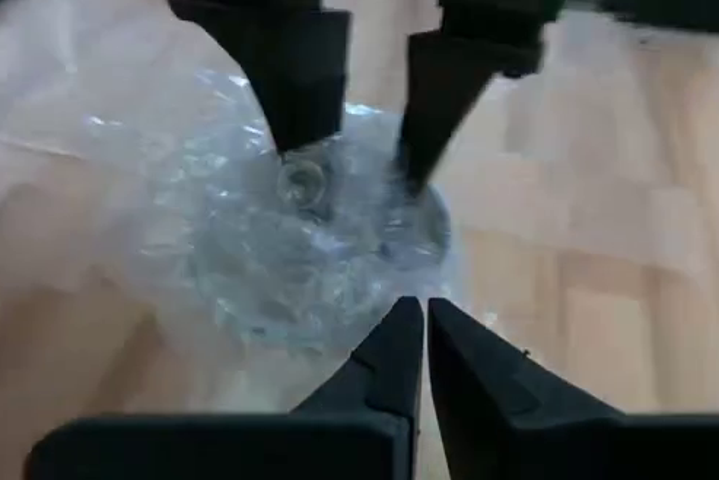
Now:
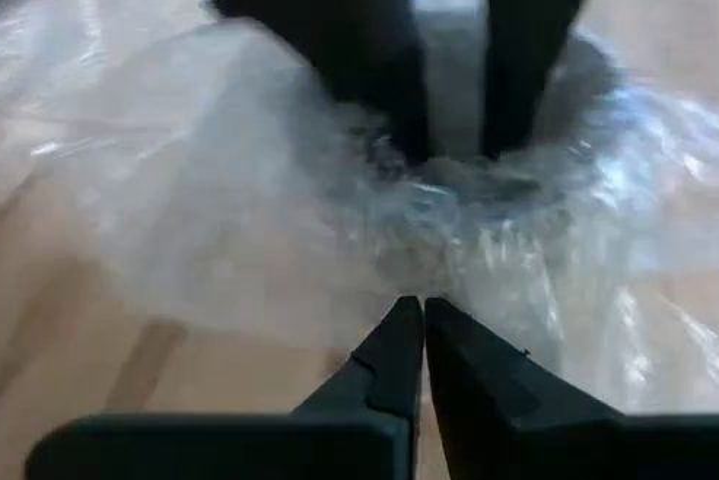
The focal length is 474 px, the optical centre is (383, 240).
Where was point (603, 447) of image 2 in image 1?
on the gripper
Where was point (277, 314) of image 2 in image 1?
[241, 348]
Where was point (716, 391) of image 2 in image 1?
hidden
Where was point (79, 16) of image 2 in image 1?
[58, 48]
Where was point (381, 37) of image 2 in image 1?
moved
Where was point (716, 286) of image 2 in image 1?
[598, 344]
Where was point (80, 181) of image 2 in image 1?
[55, 211]
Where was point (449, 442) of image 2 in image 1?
on the gripper
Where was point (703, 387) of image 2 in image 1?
hidden
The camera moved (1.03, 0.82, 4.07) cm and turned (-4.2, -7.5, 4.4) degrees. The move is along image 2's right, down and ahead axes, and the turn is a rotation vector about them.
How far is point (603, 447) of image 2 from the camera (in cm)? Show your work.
In image 1: it moves with the camera, so can't triangulate
Depth ≈ 3.7 cm
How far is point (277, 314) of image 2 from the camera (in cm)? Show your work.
In image 1: (241, 348)
Lens distortion: small
Without the rotation = (241, 348) rotated by (4.2, 7.5, -4.4) degrees = (315, 317)
Disparity in x = 315 - 277 = 38 px
Pixels from centre = 315 - 383 = -68 px
Depth = (focal length · move right - pixels from centre · move ahead) / disparity = (474 · 1.03 - (-68) · 4.07) / 38 = (488.22 - (-276.76)) / 38 = 764.98 / 38 = 20.1 cm
